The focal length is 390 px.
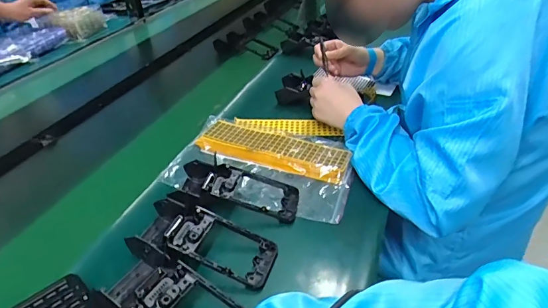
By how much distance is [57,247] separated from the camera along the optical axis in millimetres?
557

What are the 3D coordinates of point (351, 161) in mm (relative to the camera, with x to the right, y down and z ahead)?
(124, 12, 626)

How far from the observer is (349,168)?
627mm

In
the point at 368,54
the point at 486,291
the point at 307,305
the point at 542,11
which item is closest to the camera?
the point at 486,291

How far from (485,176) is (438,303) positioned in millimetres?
304

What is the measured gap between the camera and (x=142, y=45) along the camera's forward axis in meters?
1.523

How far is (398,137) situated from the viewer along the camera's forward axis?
62.2cm

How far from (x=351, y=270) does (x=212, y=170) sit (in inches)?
9.90

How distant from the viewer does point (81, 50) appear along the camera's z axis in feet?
4.307

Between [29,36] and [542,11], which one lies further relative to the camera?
[29,36]

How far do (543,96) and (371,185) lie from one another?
0.244 meters

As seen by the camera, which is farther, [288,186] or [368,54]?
[368,54]

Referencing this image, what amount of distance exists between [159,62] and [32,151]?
49.2 centimetres

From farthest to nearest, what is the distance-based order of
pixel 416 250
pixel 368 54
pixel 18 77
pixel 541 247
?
pixel 541 247 → pixel 18 77 → pixel 368 54 → pixel 416 250

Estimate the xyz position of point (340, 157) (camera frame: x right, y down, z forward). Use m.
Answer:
(0.107, 0.006, 0.639)

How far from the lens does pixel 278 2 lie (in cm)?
164.9

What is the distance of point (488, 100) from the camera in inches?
19.12

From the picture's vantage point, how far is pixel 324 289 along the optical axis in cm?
46.3

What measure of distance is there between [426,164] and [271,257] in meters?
0.245

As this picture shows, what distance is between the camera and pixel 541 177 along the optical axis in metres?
0.620

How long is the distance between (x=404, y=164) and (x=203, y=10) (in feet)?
5.947

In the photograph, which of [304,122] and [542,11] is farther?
[304,122]

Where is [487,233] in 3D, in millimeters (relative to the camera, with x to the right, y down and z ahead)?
(378, 141, 698)
